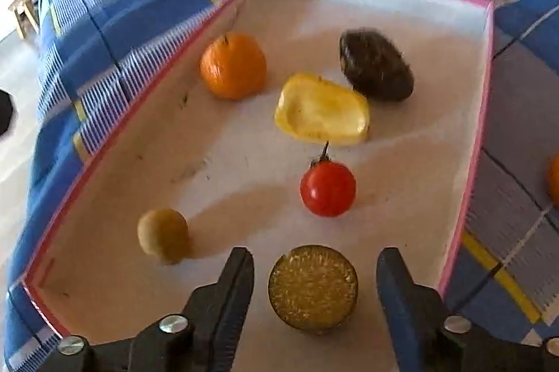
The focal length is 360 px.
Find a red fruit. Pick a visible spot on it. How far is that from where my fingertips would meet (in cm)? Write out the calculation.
Where the fingertips would meet: at (318, 259), depth ≈ 12.9 cm
Red fruit: at (326, 186), depth ≈ 16.0 cm
Ahead = object depth - fingertip depth = 16.0 - 12.9 = 3.1 cm
Right of the fingertips ≈ 0.4 cm
Down from the fingertips ≈ -2.5 cm
Total distance = sqrt(ahead^2 + right^2 + down^2) = sqrt(3.1^2 + 0.4^2 + (-2.5)^2) = 4.0 cm
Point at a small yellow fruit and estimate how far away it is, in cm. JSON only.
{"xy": [163, 233], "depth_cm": 15.4}
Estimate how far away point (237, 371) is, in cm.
13.9
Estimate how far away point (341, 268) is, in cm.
13.4
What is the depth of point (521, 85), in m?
0.21
